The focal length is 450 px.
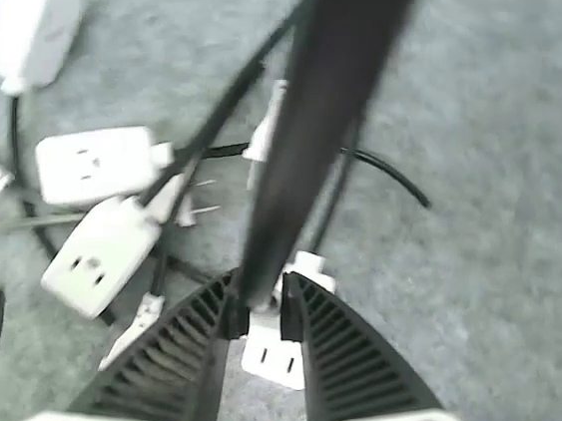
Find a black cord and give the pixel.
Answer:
(378, 163)

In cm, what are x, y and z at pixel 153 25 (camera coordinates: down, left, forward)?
(-9.3, 6.4, 23.1)

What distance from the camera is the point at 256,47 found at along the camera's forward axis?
22.4 cm

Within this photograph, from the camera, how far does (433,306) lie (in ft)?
0.670

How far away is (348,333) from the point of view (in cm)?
10.1

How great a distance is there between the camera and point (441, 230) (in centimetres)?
20.7

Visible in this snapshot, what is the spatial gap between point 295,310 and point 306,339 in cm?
1.4

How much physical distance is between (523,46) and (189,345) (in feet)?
0.672

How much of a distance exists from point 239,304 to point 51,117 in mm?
171

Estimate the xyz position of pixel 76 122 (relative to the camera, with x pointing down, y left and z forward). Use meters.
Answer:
(-0.044, 0.103, 0.231)

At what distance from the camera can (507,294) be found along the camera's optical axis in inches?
7.92

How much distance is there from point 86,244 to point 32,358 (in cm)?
7.3

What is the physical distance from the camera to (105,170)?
205 millimetres

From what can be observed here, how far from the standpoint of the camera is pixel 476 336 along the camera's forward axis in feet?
0.660

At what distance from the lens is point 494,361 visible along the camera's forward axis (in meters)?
0.200

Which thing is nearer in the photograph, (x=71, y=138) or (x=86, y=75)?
(x=71, y=138)

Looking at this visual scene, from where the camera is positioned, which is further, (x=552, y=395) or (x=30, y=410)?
(x=30, y=410)
